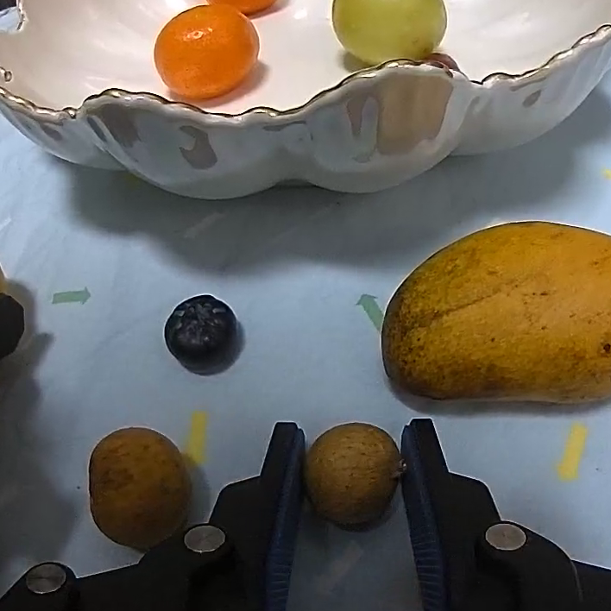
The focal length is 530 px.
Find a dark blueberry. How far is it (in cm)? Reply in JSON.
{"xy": [203, 332], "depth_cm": 14.2}
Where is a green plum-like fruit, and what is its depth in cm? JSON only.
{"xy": [387, 15], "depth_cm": 19.2}
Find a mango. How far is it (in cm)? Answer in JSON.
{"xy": [525, 311], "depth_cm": 11.4}
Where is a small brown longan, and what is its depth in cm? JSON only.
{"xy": [350, 473], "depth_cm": 10.6}
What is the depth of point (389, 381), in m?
0.140
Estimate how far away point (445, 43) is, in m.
0.243
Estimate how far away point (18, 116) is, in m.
0.131
